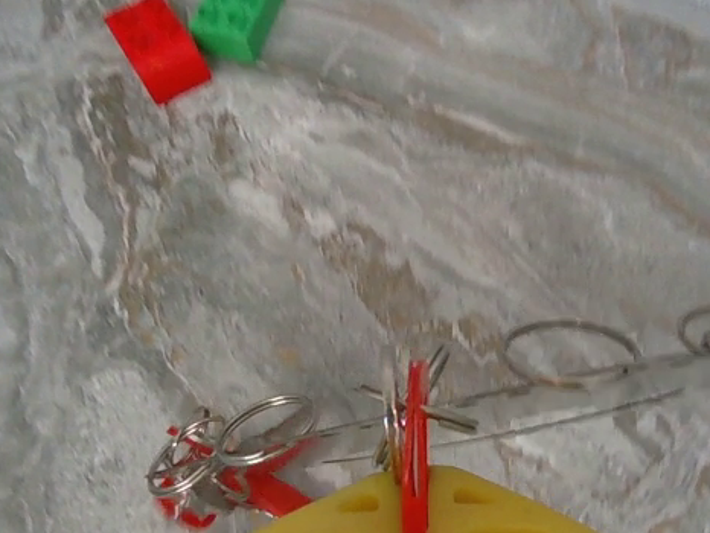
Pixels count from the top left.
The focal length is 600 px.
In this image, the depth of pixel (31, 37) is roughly 34.0 cm.
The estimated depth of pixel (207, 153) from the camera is 30.2 cm.
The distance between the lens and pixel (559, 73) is 30.5 cm.
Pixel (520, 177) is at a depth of 28.2 cm.
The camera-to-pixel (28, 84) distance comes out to 32.8 cm.
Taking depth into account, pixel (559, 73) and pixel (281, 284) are 18.1 cm apart.
